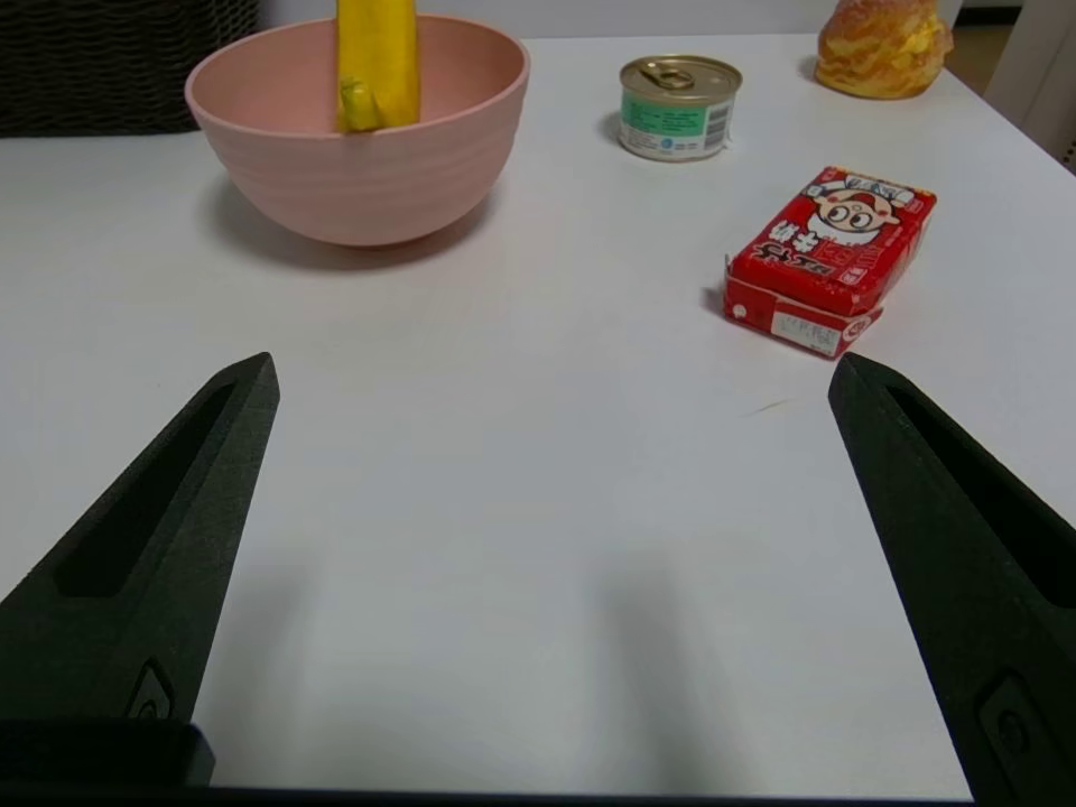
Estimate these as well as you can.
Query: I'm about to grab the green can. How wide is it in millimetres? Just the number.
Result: 58
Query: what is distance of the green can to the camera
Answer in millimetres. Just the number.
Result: 391
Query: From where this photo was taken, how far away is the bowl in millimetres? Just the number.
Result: 297
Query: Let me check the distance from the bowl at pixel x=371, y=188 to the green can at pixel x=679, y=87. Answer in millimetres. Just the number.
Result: 196
